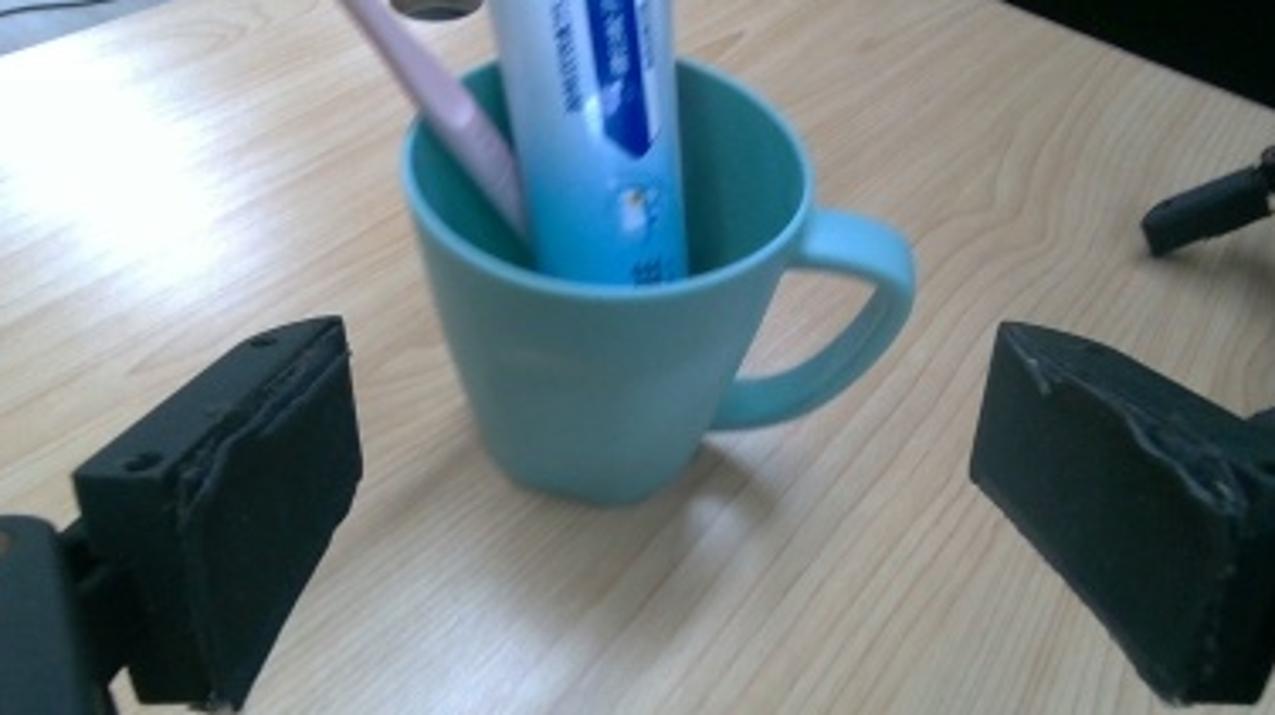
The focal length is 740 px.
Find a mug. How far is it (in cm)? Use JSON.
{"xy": [598, 364], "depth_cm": 15.5}
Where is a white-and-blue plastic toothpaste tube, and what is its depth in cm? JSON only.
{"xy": [578, 8], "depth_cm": 14.7}
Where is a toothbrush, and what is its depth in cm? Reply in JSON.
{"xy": [459, 120], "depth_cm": 15.6}
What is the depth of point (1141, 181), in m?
0.34
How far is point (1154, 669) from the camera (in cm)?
7.0
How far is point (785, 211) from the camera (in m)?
0.17
